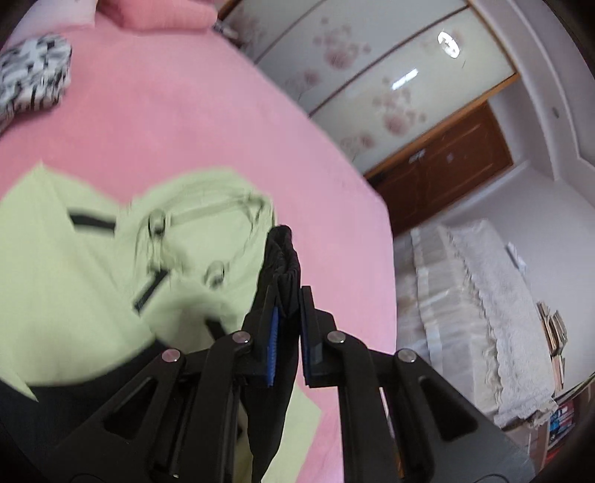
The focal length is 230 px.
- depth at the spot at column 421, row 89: 60.6in.
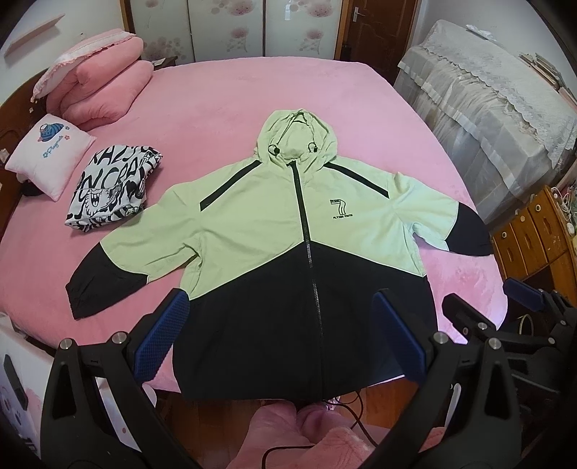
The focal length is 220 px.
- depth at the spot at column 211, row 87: 38.8in.
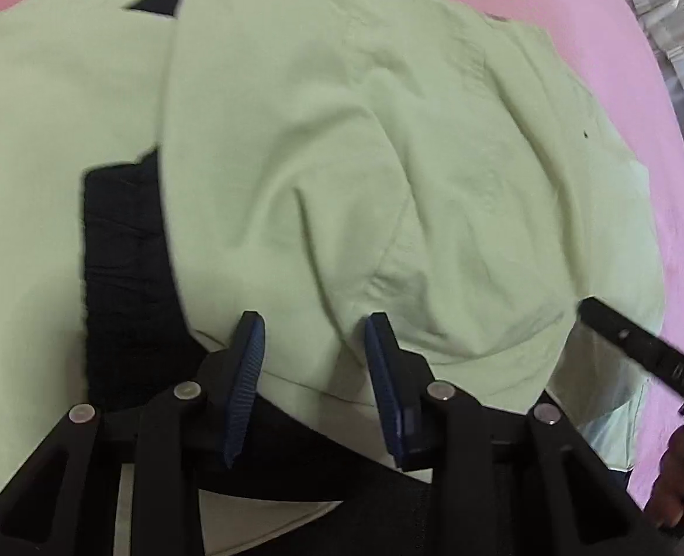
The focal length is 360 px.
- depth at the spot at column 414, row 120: 6.1in.
